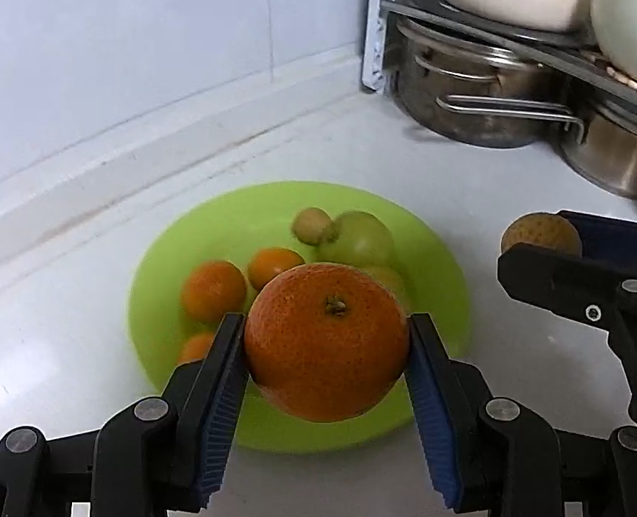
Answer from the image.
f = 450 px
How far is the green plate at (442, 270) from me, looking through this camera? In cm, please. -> 30.8
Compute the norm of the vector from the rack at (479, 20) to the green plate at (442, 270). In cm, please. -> 26.4
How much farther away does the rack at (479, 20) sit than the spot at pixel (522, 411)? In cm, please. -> 30.5
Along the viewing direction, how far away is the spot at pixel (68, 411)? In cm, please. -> 24.0
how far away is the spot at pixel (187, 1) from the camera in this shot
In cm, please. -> 33.0
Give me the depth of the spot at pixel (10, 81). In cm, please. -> 26.0
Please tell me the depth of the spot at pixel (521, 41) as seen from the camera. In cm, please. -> 35.8
